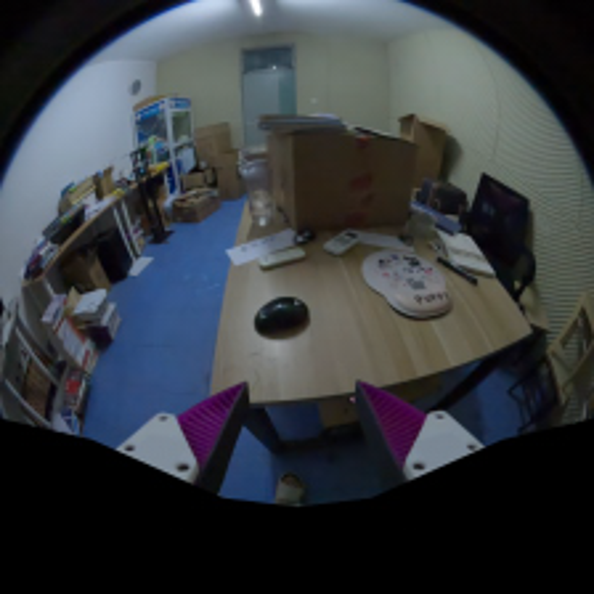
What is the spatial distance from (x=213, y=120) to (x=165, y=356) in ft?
11.97

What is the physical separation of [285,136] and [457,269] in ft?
2.02

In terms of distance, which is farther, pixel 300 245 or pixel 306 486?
pixel 306 486

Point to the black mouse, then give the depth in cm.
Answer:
(279, 314), 42.1 cm

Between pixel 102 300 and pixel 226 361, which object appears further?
pixel 102 300

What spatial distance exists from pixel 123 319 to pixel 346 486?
71.07 inches

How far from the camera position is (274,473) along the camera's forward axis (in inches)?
30.18

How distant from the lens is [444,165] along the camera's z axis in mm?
1847

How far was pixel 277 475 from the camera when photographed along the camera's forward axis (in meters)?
0.76

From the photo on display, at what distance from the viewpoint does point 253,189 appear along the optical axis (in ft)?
2.17

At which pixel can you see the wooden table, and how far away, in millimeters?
(399, 340), 398 millimeters

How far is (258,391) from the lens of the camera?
1.107ft

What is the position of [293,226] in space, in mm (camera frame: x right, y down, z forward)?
(-14, -219, 707)

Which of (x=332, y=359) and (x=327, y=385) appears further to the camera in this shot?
(x=332, y=359)

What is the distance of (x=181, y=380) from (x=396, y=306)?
1129 millimetres

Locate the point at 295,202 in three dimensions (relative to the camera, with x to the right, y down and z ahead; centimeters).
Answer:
(-0.5, -26.6, 62.4)

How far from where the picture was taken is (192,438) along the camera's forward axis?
0.270 ft

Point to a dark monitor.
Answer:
[499,229]

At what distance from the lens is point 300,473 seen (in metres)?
0.77

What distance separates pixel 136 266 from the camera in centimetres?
191.4
